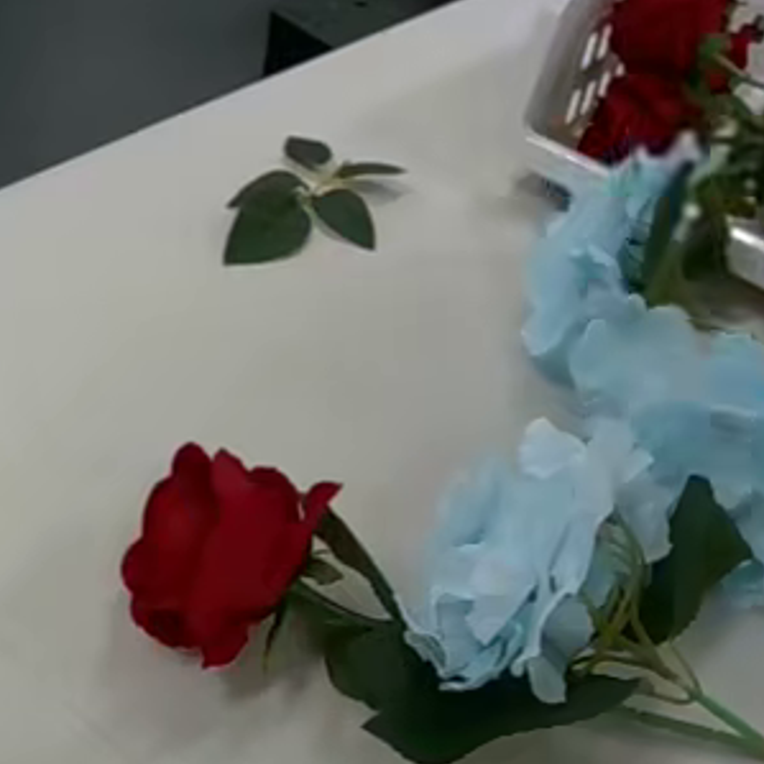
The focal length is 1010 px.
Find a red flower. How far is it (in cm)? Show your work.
Pixel: (221, 550)
Endpoints: (177, 650), (254, 469)
Apparent span = sqrt((254 - 177)**2 + (650 - 469)**2) = 197 px
True span ~ 7.8 cm
Distance = focal length * true span / apparent span = 1010 * 7.8 / 197 = 40.0 cm
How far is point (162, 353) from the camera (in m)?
0.529
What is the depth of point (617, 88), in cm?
66.3
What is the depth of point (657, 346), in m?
0.467
